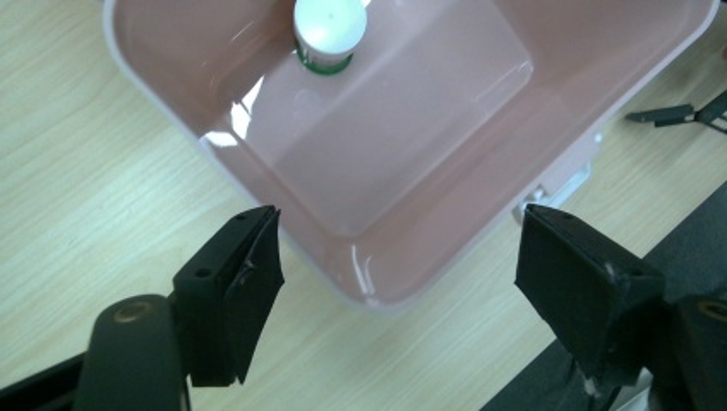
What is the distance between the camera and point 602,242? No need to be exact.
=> roughly 8 cm
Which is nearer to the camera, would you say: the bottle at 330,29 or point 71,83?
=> the bottle at 330,29
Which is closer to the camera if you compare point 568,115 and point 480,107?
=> point 568,115
